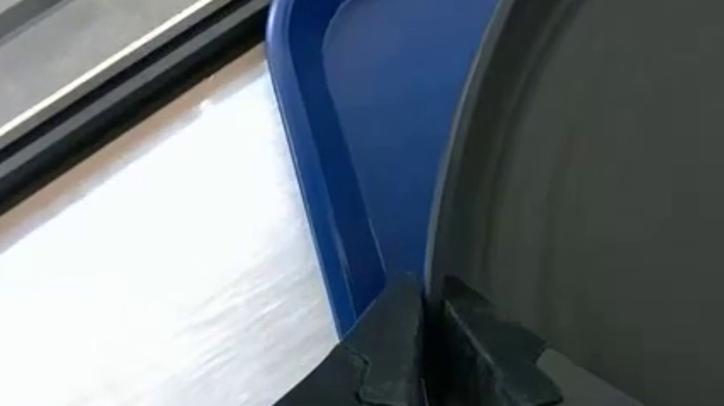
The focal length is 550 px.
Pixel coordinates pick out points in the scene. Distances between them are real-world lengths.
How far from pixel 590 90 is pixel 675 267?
0.147 feet

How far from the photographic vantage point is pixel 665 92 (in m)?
0.12

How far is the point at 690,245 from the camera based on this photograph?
12.3 cm

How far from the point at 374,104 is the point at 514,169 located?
0.457ft

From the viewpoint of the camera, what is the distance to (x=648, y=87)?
120 millimetres

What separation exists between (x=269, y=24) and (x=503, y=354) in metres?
0.21

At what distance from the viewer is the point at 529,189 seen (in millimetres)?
118

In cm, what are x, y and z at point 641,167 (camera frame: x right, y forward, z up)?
(6.2, 12.1, 0.8)

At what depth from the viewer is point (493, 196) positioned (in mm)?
116

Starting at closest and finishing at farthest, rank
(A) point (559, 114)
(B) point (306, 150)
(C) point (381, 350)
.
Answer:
(C) point (381, 350)
(A) point (559, 114)
(B) point (306, 150)

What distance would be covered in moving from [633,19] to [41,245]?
0.866 ft

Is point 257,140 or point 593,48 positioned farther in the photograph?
point 257,140

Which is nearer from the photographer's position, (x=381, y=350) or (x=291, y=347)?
(x=381, y=350)

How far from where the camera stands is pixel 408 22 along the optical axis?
0.855ft

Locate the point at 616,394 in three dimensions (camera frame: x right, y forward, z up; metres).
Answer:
(0.029, 0.061, -0.022)

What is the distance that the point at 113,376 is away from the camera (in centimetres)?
24.1

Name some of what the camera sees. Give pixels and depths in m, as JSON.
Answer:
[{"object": "tray", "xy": [357, 114], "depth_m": 0.247}]

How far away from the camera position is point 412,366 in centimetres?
6.8
